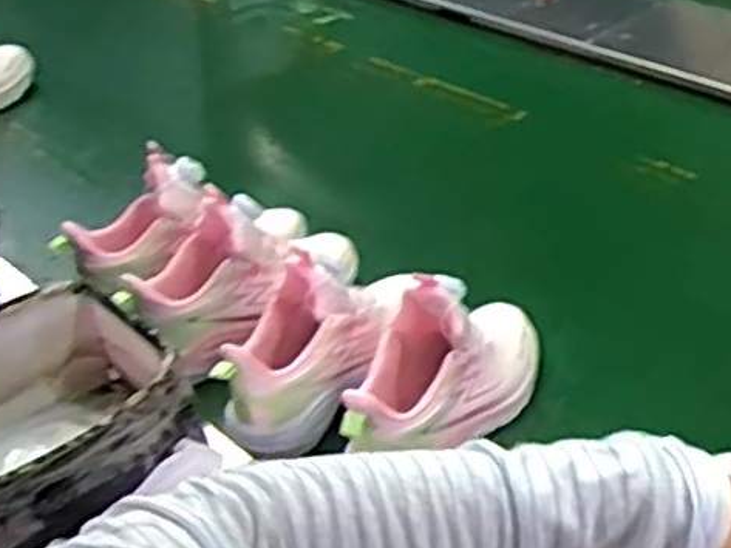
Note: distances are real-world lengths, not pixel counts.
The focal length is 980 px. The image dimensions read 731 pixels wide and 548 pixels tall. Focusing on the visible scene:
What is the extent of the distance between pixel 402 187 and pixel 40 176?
18.61 inches

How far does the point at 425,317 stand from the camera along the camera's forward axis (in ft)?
2.53

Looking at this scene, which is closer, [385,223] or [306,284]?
[306,284]

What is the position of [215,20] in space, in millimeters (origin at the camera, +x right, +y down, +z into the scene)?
(-243, -417, 1668)

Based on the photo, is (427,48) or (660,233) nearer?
(660,233)

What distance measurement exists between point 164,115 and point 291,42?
0.27 m

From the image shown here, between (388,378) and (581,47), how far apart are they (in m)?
0.79

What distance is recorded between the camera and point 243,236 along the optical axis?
34.82 inches

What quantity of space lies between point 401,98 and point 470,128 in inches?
4.41

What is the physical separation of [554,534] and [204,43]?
122.6 centimetres

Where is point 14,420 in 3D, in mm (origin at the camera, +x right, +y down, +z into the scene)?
(-266, 113, 786)

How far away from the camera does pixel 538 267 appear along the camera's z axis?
0.98m

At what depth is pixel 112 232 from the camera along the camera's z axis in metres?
0.96

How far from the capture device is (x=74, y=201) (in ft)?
3.99

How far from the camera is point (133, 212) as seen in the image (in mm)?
952

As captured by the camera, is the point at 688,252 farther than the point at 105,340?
Yes

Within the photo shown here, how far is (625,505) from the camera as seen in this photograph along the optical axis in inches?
17.01

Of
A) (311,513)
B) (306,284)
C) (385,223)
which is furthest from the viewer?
(385,223)

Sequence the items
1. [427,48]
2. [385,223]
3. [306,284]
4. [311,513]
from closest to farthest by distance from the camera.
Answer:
[311,513], [306,284], [385,223], [427,48]

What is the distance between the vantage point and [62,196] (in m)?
1.22

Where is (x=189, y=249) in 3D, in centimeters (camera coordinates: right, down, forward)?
(-15.6, -2.2, 90.9)

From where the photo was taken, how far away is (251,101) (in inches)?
53.56

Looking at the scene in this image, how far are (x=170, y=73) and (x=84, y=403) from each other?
2.303 feet
